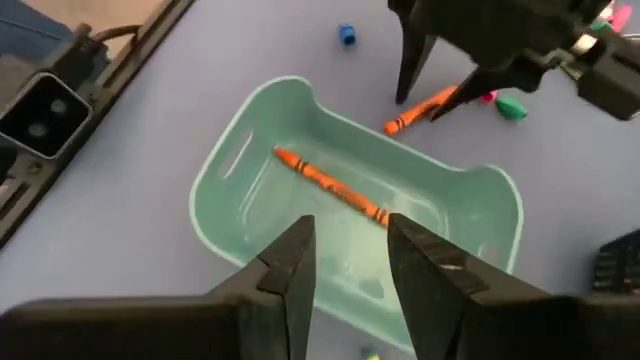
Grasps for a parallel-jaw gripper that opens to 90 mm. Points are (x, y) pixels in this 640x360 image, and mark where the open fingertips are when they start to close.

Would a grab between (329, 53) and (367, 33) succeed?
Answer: Yes

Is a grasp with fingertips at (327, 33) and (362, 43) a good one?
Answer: Yes

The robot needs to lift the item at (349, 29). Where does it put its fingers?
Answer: [[325, 41], [364, 34]]

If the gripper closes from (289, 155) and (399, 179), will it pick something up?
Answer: No

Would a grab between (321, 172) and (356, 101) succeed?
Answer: Yes

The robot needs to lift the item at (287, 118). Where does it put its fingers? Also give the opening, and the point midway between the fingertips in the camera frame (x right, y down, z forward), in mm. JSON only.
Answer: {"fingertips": [[318, 215], [367, 123]], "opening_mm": 75, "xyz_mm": [18, -8, 221]}

